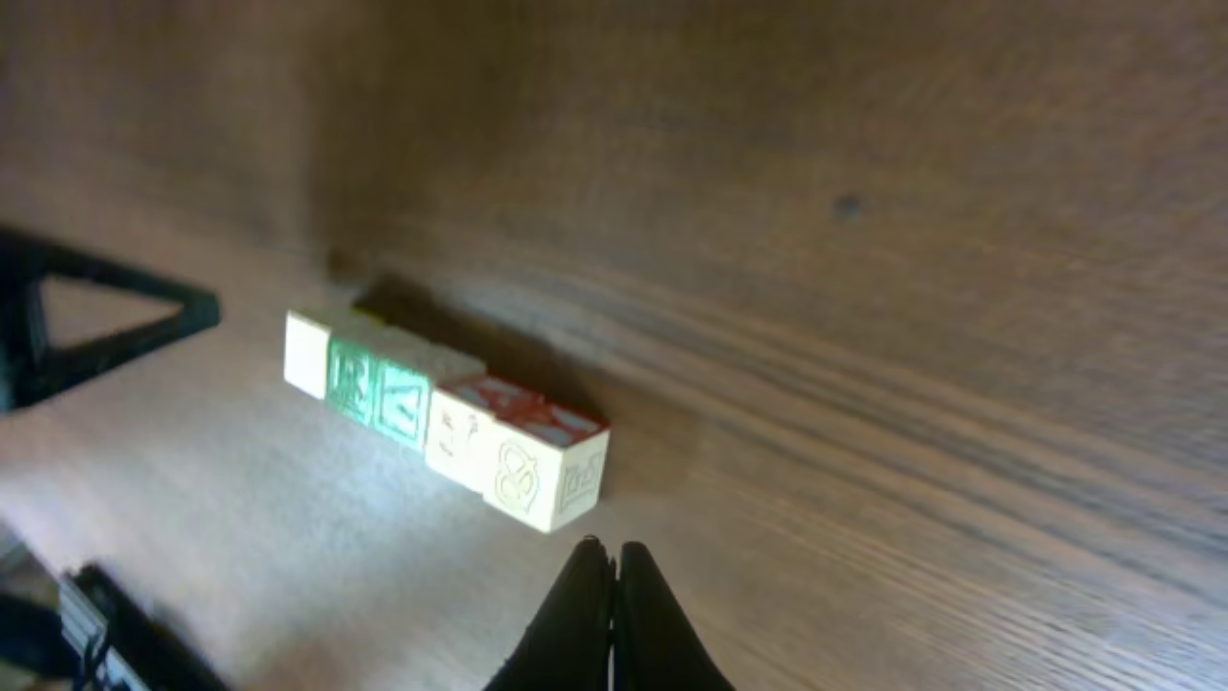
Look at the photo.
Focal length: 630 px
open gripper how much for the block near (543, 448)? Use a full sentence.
The block near (543, 448) measures 0.043 m across.

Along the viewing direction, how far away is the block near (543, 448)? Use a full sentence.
In camera coordinates, the block near (543, 448) has a depth of 0.198 m.

